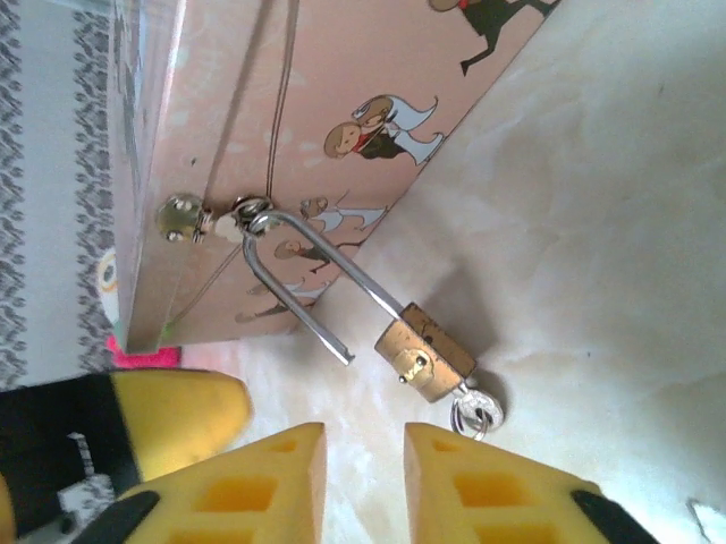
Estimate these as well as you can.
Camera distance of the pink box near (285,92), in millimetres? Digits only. 108
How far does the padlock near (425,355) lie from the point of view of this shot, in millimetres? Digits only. 126
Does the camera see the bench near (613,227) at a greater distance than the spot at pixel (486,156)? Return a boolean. false
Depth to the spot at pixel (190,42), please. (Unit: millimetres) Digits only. 89
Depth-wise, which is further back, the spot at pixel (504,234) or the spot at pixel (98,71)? spot at pixel (98,71)
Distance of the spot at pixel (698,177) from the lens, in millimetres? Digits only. 87
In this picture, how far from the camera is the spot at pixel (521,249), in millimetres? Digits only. 122
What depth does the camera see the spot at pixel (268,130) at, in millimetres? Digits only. 117
